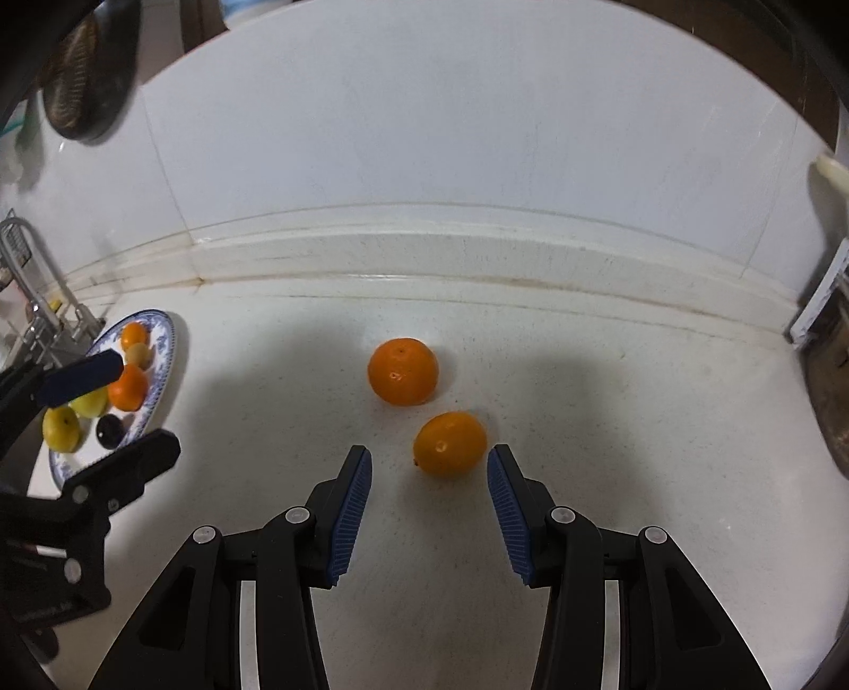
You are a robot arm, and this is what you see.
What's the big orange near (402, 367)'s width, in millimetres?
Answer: 40 mm.
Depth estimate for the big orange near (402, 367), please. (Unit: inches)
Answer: 6.9 in.
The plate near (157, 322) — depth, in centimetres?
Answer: 24.5 cm.
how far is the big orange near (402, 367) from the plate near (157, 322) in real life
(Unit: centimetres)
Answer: 27.4 cm.
